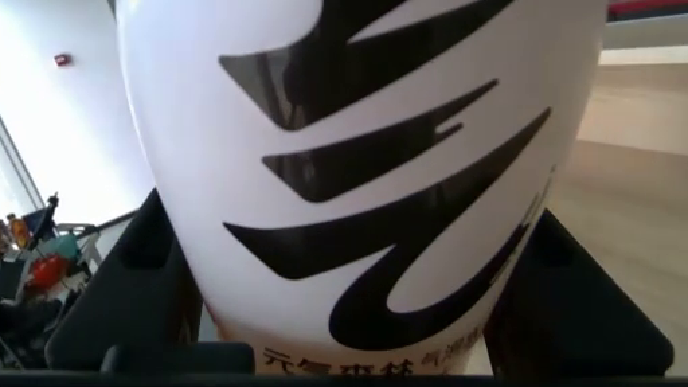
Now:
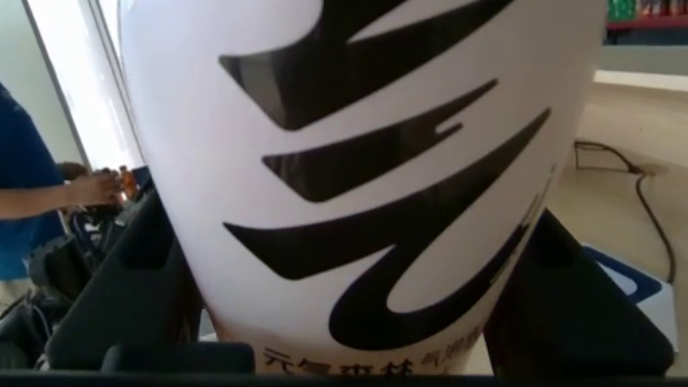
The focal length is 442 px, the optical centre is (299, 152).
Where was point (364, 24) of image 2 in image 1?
on the gripper
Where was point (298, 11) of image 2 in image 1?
moved
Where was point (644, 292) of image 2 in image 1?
hidden
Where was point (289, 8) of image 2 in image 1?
moved
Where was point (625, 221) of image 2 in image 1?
hidden
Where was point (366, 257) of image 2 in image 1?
on the gripper
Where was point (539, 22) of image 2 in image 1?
on the gripper
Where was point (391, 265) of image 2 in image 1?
on the gripper
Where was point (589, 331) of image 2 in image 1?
on the gripper
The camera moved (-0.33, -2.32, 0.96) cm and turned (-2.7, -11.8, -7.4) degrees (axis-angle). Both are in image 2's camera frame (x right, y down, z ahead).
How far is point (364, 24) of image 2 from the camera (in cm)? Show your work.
In image 1: it moves with the camera, so can't triangulate
Depth by eye ≈ 4.8 cm
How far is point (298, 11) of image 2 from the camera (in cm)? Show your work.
In image 1: it moved, so can't triangulate
Depth by eye ≈ 4.7 cm
